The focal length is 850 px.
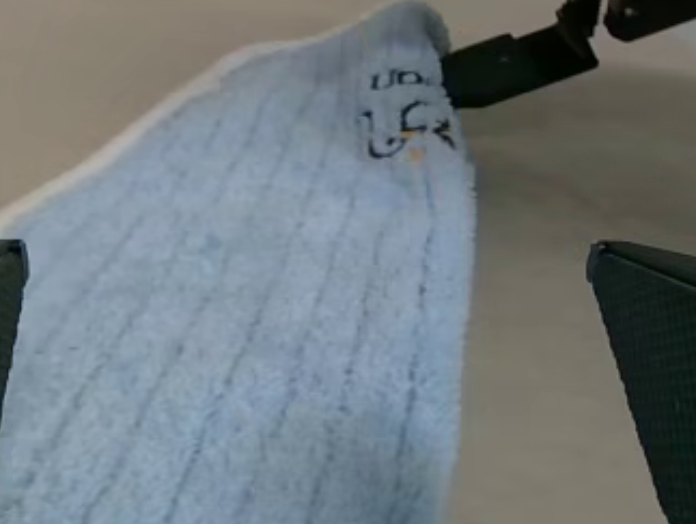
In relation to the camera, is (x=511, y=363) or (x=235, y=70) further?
(x=235, y=70)

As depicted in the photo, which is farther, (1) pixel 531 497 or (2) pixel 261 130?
(2) pixel 261 130

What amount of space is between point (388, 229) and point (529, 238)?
47 millimetres

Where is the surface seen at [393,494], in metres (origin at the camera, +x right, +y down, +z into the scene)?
(0.007, 0.040, 0.153)

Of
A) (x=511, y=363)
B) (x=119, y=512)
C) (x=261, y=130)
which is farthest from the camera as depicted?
(x=261, y=130)

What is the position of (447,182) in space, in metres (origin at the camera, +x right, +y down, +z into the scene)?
(0.030, -0.025, 0.268)

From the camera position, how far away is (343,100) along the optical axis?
311mm

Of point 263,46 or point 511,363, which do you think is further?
point 263,46

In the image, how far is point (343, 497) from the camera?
0.149 m

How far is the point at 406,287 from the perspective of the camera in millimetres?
213

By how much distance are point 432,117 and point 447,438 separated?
15.2cm

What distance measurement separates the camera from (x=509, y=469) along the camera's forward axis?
168 mm

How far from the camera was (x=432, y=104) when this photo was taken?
302 millimetres

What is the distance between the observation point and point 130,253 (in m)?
0.205

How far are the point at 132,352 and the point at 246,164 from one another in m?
0.100

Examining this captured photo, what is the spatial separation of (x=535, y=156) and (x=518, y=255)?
0.085 m

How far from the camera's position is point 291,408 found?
166 mm

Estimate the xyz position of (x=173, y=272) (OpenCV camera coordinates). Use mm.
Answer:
(-42, 3, 201)

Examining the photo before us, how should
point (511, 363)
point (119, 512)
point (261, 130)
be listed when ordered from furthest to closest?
point (261, 130) → point (511, 363) → point (119, 512)

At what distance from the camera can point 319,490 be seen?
0.489ft

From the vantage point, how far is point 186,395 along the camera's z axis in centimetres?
16.3
